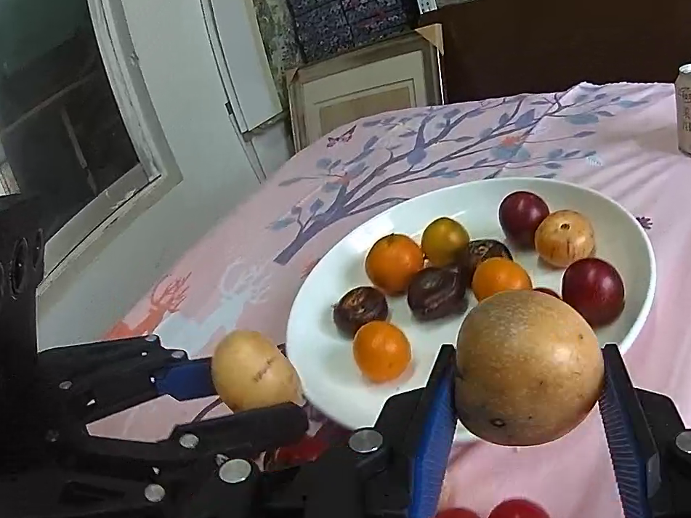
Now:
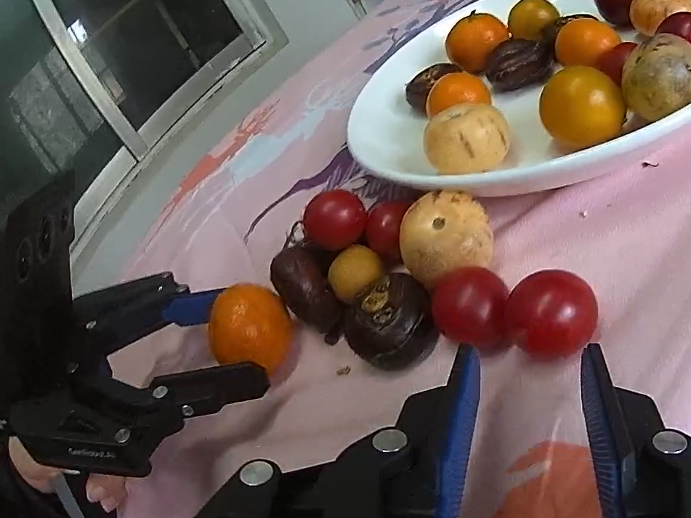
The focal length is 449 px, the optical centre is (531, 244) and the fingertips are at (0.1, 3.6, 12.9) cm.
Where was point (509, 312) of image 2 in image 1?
out of view
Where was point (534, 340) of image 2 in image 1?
out of view
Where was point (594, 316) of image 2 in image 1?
out of view
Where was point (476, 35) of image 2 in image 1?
[395, 259]
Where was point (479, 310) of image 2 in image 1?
out of view
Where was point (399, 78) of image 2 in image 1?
[323, 293]
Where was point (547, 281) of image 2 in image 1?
[512, 507]
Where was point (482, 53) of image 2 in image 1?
[401, 276]
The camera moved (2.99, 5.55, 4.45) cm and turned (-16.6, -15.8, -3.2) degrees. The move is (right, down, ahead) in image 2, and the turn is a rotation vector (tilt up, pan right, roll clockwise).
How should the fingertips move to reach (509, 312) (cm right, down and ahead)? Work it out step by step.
In image 1: out of view, so can't triangulate
Estimated depth ≈ 14.4 cm
Right of the camera = (x - centre x) * depth / focal length = (509 - 531) * 14.4 / 449 = -0.7 cm
Down from the camera = (y - centre y) * depth / focal length = (312 - 244) * 14.4 / 449 = 2.2 cm
From the fingertips = (right, down, depth) - fingertips = (-0.7, 2.2, 14.4) - (0.1, 3.6, 12.9) = (-0.8, -1.4, 1.5) cm
Would the fingertips close on that exact spot? no
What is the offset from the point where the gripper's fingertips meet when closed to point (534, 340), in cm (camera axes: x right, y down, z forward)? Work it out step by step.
In image 1: out of view, so can't triangulate
Estimated depth ≈ 13.8 cm
Right of the camera = (x - centre x) * depth / focal length = (534 - 531) * 13.8 / 449 = 0.1 cm
Down from the camera = (y - centre y) * depth / focal length = (340 - 244) * 13.8 / 449 = 3.0 cm
From the fingertips = (right, down, depth) - fingertips = (0.1, 3.0, 13.8) - (0.1, 3.6, 12.9) = (0.0, -0.6, 0.9) cm
Would the fingertips close on that exact spot? maybe
